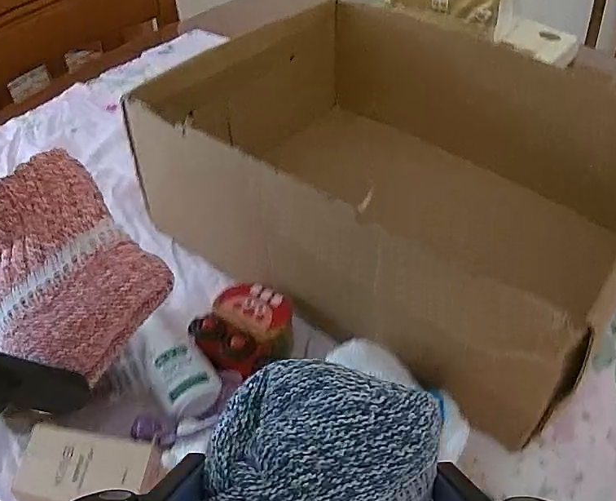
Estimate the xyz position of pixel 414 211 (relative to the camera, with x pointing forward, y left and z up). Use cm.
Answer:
(42.4, -7.5, 2.8)

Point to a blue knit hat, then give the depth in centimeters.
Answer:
(323, 489), 11.2 centimeters

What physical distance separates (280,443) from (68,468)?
19.1 cm

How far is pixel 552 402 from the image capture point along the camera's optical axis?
0.26 m

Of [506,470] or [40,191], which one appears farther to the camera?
[506,470]

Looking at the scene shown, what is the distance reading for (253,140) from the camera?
0.46 meters

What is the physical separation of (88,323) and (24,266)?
0.104 feet

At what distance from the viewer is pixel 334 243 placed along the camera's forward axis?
282 mm

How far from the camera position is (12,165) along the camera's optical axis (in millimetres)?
492

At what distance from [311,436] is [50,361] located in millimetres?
102

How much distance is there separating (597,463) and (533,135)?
237 mm

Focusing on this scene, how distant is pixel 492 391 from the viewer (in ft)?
0.88

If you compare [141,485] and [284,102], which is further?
[284,102]

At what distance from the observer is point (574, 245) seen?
15.73 inches

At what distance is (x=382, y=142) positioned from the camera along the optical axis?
489 mm

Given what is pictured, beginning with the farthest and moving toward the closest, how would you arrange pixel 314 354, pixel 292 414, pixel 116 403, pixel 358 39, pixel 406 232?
pixel 358 39 → pixel 406 232 → pixel 314 354 → pixel 116 403 → pixel 292 414

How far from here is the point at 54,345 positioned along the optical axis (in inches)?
7.08

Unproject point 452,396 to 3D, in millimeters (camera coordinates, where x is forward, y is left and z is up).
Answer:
(292, -73, -72)
